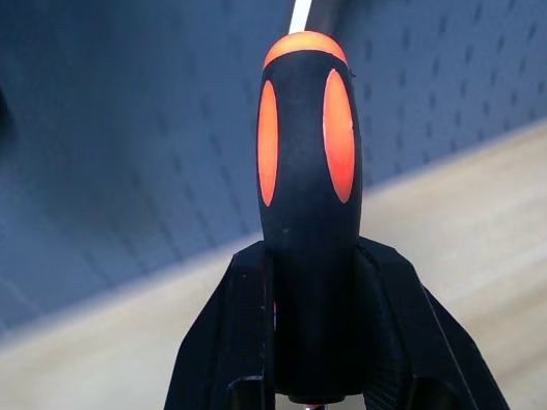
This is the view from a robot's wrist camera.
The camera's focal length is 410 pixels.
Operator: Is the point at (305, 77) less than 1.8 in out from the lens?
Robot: nope
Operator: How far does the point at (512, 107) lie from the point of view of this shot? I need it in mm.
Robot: 305 mm
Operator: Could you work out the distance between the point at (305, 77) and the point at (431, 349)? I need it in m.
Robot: 0.058 m
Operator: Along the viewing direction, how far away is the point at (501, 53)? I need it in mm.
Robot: 265 mm
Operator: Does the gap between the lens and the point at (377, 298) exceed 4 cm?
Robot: yep
